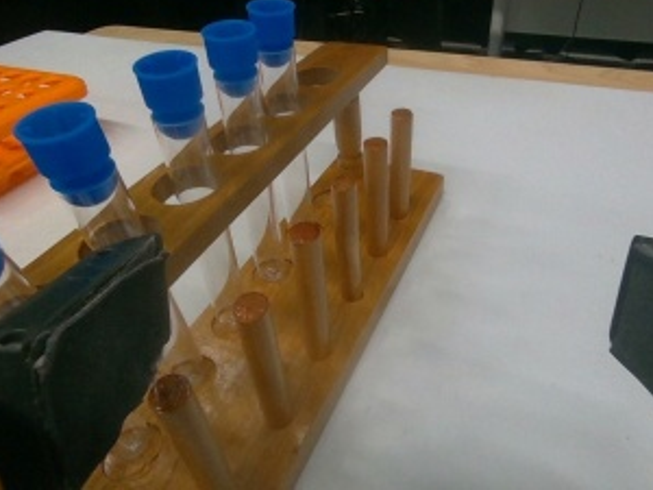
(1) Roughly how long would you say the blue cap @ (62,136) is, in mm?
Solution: 23 millimeters
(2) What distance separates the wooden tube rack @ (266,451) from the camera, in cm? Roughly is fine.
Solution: 15 centimeters
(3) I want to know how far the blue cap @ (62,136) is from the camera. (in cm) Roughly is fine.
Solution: 9 centimeters
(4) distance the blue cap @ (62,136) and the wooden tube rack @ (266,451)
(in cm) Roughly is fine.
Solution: 11 centimeters
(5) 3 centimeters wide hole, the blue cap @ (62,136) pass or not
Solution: Yes
